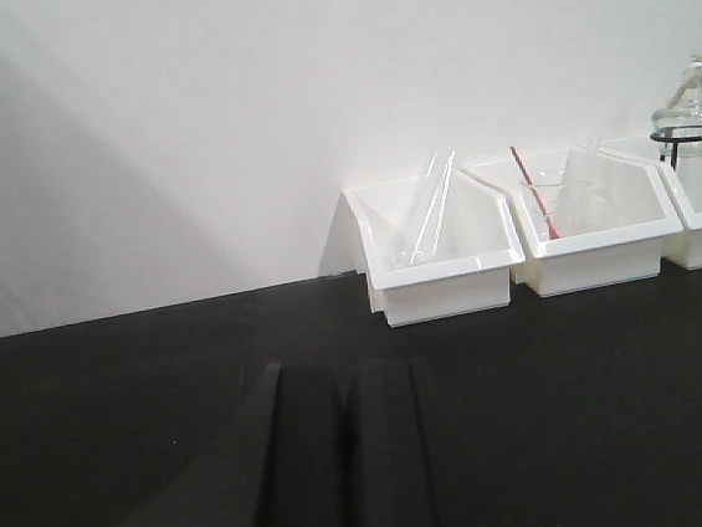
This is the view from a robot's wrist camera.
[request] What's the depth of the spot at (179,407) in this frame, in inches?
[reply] 22.1 inches
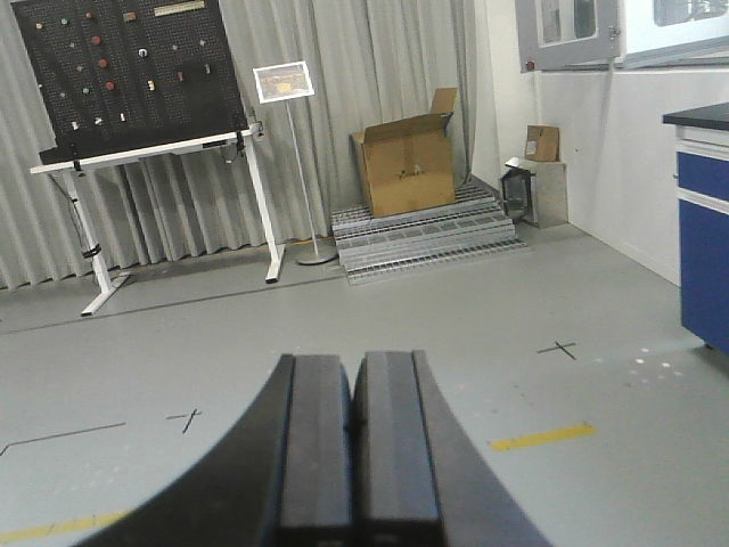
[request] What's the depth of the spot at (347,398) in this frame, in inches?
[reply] 4.0 inches
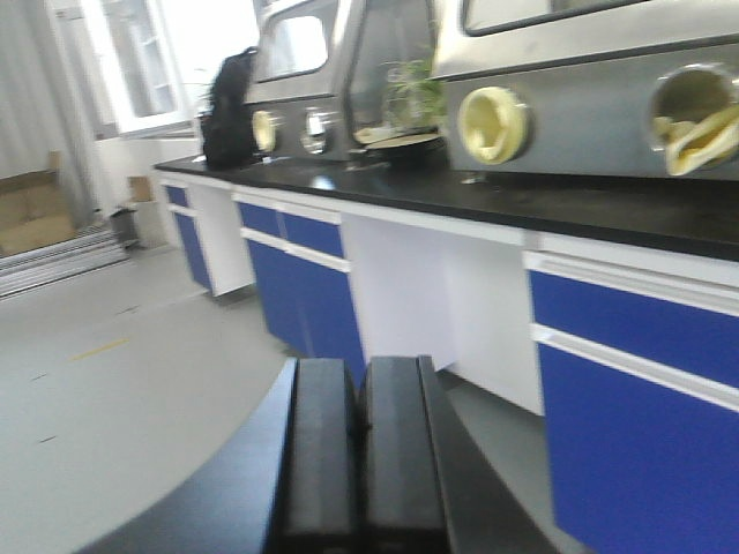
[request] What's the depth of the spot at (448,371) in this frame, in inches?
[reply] 76.0 inches
